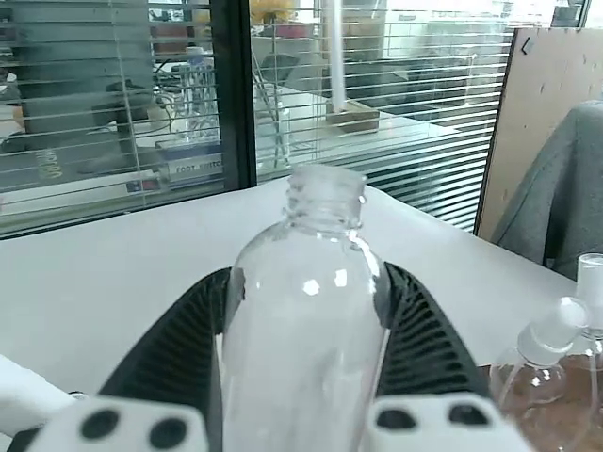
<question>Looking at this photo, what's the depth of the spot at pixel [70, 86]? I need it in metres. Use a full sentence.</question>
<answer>The range from the camera to the spot at pixel [70, 86] is 0.682 metres.</answer>
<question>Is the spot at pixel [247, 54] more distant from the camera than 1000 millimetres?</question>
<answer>no</answer>
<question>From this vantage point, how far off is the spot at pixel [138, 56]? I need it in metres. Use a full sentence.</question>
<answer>The depth of the spot at pixel [138, 56] is 0.715 metres.</answer>
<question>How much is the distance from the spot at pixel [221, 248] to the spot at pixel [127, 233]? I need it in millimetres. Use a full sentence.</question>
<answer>The vector from the spot at pixel [221, 248] to the spot at pixel [127, 233] has a length of 155 millimetres.</answer>
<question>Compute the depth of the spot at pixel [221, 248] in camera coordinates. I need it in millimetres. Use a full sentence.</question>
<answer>From where the picture was taken, the spot at pixel [221, 248] is about 588 millimetres away.</answer>
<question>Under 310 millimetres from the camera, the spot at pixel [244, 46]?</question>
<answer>no</answer>
